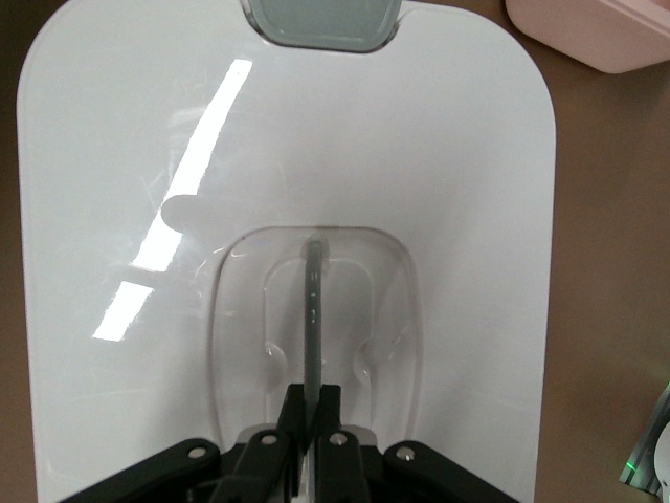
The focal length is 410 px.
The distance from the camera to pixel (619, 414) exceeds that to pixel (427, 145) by 0.36 m.
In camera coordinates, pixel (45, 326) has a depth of 0.17 m.
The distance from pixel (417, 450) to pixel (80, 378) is 0.15 m.
